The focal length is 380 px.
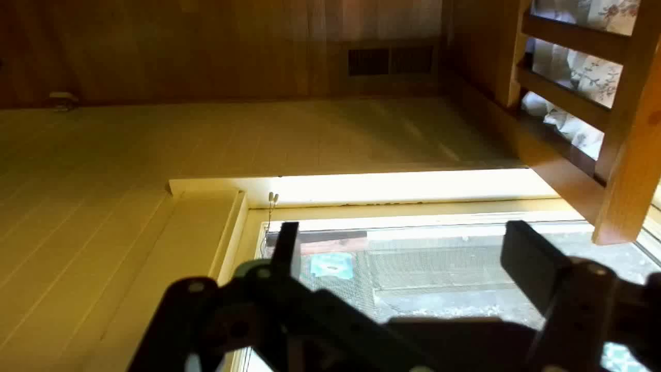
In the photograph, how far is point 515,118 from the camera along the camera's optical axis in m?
0.83

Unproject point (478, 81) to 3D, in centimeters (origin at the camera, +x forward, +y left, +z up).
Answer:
(101.8, -39.1, 28.7)

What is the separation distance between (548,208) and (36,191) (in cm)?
112.8

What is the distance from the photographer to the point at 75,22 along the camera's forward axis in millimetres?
1167

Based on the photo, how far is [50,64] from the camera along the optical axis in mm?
1234

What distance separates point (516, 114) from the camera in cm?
83.8

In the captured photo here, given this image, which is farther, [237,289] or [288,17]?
[288,17]

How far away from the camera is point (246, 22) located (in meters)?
1.18

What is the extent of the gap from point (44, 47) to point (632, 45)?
1.51m

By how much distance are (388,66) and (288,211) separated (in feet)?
2.26

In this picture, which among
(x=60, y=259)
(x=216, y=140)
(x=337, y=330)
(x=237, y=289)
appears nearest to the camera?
(x=337, y=330)

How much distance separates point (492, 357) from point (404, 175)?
740 millimetres

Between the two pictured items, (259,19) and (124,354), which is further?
(259,19)

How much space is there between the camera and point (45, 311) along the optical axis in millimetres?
540

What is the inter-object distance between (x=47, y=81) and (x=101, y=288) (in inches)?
41.27

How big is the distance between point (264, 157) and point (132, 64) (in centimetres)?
66.3

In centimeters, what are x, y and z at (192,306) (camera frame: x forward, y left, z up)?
(9.9, 3.7, -3.1)

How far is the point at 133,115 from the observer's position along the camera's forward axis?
122.8 centimetres

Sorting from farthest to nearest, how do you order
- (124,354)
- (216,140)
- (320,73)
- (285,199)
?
1. (320,73)
2. (216,140)
3. (285,199)
4. (124,354)

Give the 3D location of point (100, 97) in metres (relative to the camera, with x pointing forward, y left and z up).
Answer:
(1.301, 0.798, 0.309)

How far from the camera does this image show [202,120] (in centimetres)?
117.7

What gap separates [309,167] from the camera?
33.98 inches

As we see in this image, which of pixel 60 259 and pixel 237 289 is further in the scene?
pixel 60 259
